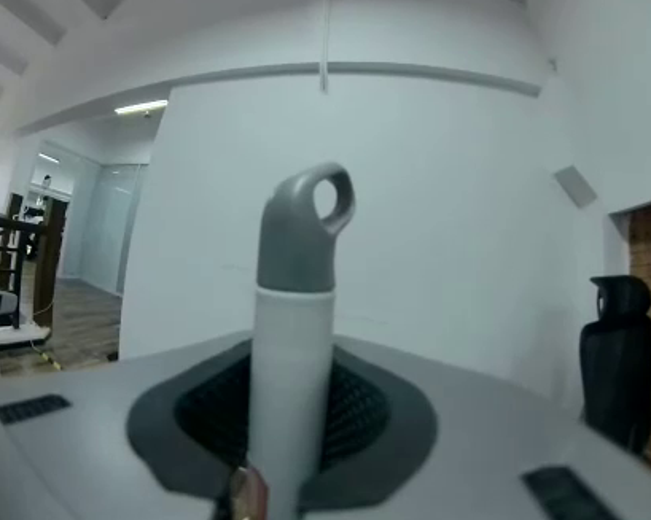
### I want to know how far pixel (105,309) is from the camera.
244.8cm

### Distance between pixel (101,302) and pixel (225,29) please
366.0cm

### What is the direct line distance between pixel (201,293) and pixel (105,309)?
272.3cm

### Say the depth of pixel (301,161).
100.8cm

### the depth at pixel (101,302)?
257.2cm

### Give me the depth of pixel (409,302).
97.9cm

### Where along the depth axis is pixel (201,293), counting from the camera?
104.3cm

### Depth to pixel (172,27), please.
101.8cm

